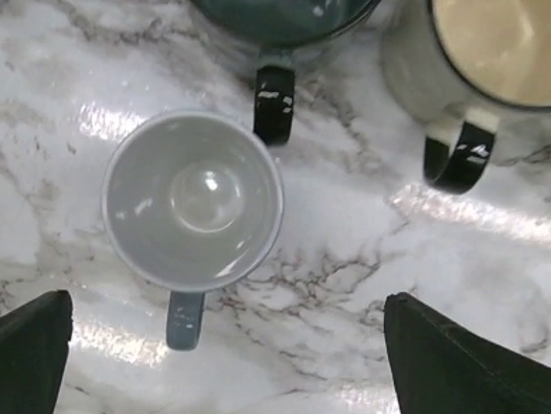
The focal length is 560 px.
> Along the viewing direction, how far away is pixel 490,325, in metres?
0.304 m
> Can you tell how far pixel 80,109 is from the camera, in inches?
11.5 in
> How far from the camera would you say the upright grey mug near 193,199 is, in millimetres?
294 mm
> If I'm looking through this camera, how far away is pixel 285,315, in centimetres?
29.8 cm
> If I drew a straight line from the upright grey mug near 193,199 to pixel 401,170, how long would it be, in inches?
4.4 in
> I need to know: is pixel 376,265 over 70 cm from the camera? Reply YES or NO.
NO
